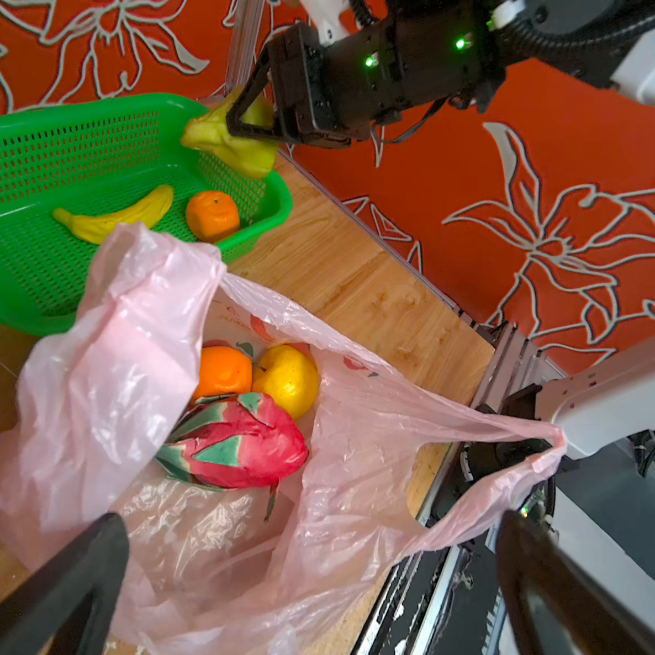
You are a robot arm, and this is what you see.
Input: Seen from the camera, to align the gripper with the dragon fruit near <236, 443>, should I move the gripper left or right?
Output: left
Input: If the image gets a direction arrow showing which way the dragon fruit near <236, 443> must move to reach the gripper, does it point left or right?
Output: right
